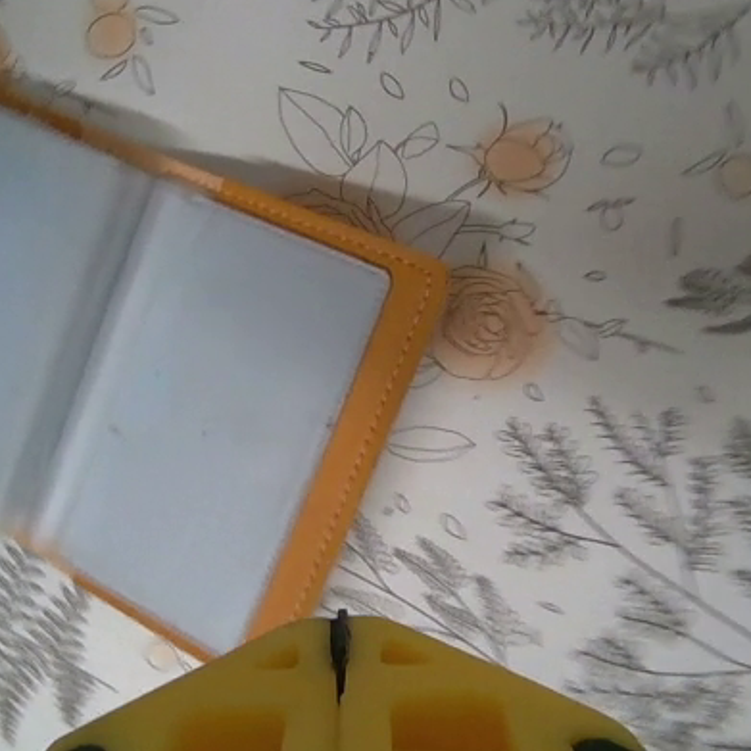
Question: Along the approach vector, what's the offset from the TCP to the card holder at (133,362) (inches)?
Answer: 3.5 in

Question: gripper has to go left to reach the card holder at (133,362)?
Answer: yes

